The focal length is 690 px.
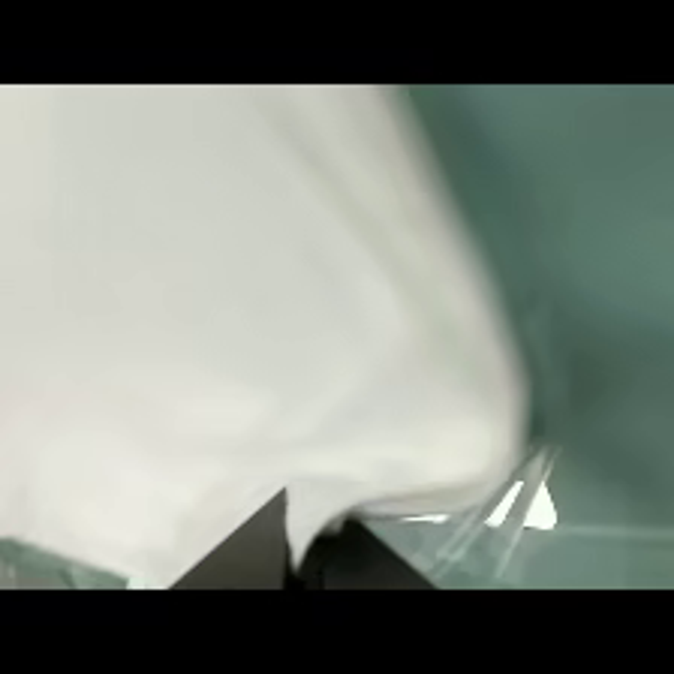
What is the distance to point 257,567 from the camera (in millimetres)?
139

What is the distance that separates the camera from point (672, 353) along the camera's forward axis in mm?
131

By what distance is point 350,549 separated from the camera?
0.149m
